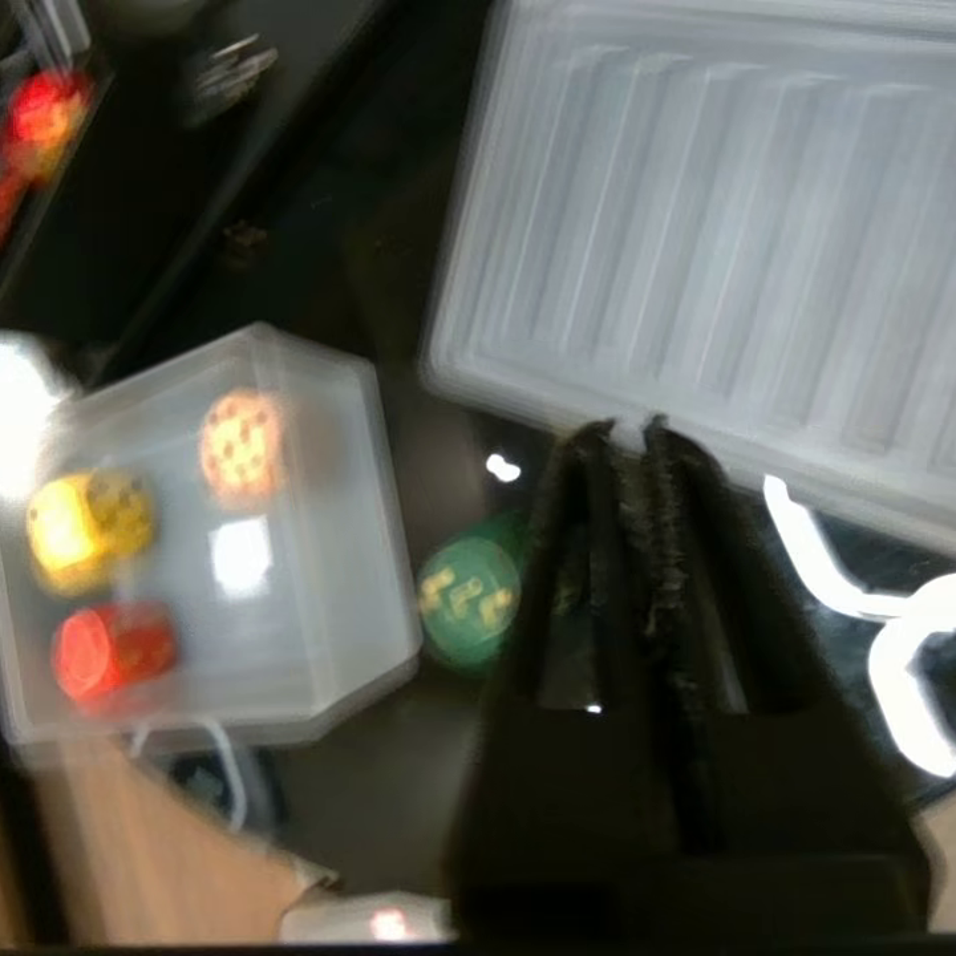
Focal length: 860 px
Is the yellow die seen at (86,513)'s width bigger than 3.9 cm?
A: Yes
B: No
A
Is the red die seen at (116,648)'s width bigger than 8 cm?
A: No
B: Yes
A
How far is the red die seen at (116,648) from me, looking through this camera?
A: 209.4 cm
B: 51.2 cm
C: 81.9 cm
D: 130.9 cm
B
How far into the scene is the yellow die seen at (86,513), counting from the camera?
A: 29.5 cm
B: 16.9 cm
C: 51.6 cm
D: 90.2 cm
C
